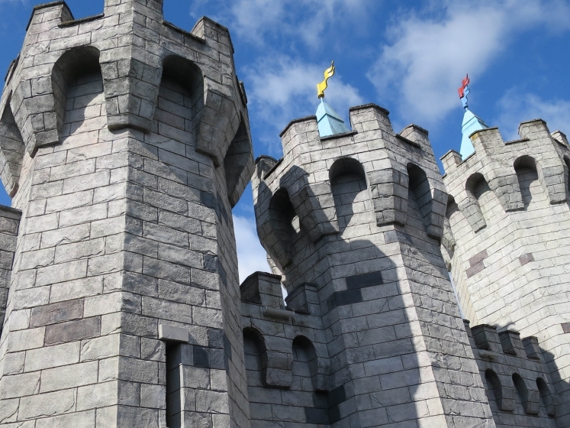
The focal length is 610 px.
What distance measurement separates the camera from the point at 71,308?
303 inches

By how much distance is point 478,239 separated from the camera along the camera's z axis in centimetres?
1868

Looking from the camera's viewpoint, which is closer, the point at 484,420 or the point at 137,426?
the point at 137,426

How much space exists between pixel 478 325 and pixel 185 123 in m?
9.06

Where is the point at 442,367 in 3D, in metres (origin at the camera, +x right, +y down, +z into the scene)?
(2.85, 2.77, 10.87)

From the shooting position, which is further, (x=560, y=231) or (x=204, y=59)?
(x=560, y=231)

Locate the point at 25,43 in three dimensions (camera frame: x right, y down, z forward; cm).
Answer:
(-438, -288, 1049)

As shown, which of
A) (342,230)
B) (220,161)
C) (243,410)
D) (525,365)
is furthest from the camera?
(525,365)

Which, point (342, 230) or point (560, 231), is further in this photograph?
point (560, 231)

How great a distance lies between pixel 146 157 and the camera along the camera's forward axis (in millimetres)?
9300

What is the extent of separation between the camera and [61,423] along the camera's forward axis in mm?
6852

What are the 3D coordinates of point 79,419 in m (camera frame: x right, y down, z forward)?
(-2.34, 2.33, 6.85)

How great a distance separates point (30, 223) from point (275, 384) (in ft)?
16.4

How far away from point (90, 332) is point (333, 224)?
21.1 feet

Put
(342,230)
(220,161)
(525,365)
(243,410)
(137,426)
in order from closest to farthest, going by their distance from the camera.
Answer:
1. (137,426)
2. (243,410)
3. (220,161)
4. (342,230)
5. (525,365)

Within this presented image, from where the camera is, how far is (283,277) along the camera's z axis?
1439 cm

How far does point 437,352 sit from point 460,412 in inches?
44.0

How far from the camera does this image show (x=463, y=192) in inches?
753

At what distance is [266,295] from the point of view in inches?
460

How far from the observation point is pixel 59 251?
8.23 metres

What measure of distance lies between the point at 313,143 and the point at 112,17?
5233 mm

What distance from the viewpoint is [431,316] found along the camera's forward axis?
11.6 meters

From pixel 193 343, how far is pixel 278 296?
4.03 m
